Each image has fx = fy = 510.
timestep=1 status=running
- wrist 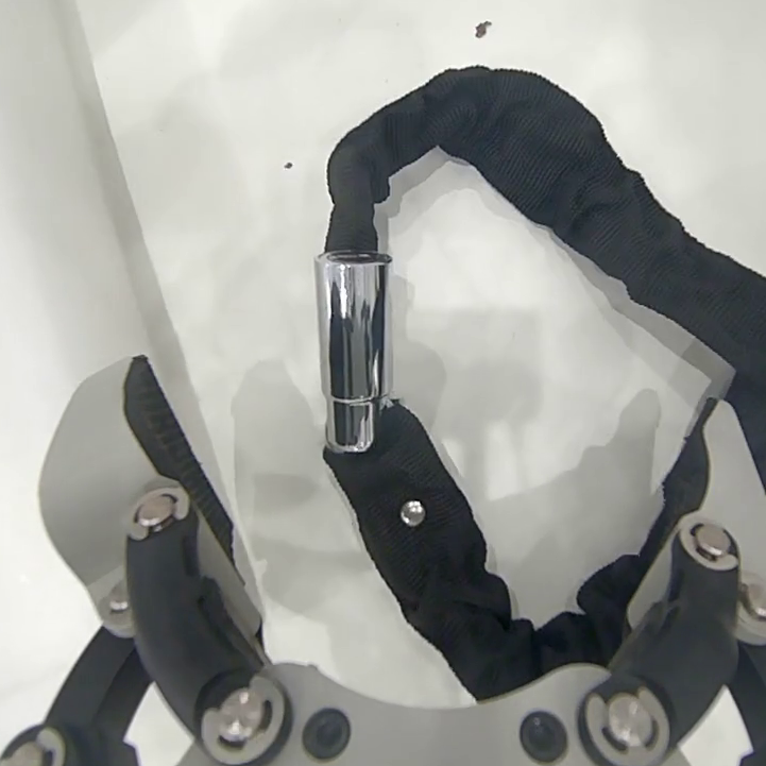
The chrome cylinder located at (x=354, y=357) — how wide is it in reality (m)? roughly 0.017 m
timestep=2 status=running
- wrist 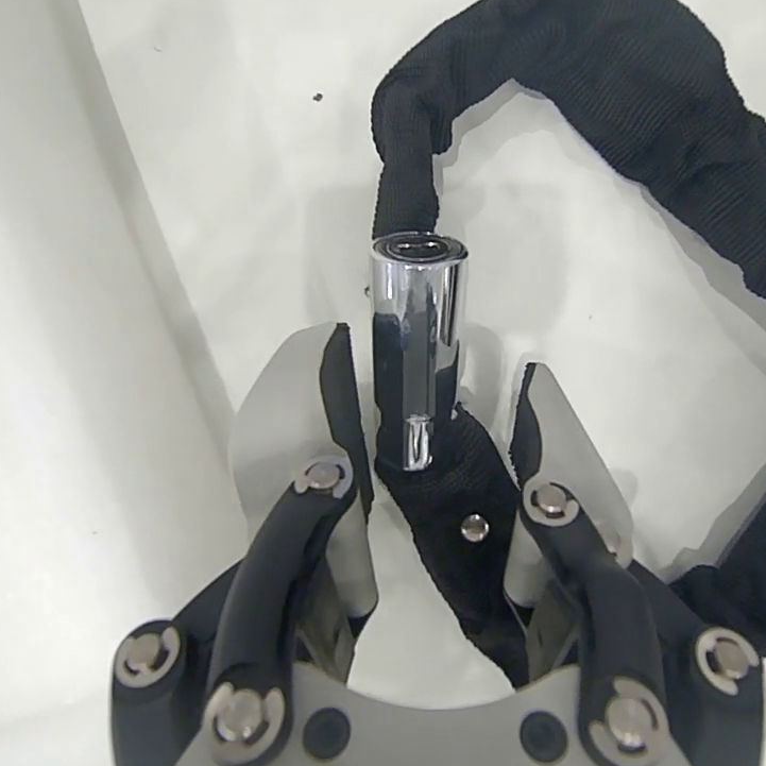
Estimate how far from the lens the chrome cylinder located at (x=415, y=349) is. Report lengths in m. Depth: 0.099 m.
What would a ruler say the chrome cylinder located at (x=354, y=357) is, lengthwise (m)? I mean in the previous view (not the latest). I'd put the chrome cylinder located at (x=354, y=357) at 0.050 m.
